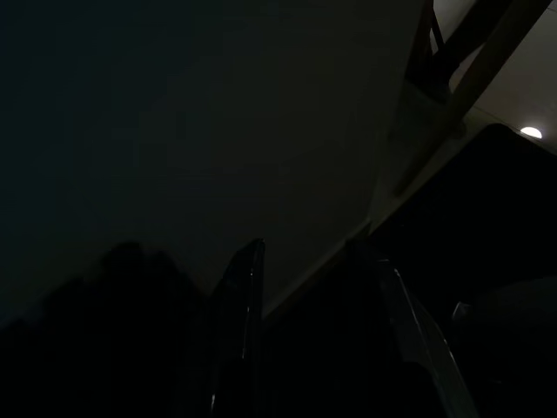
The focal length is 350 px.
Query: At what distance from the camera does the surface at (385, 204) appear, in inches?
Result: 35.5 in
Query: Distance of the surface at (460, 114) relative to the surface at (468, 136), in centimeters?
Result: 37.2 cm
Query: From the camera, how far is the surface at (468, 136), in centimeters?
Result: 100.3 cm
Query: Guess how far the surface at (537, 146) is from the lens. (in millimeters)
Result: 953 mm
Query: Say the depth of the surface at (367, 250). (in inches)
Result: 3.6 in
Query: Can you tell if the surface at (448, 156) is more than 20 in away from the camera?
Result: yes
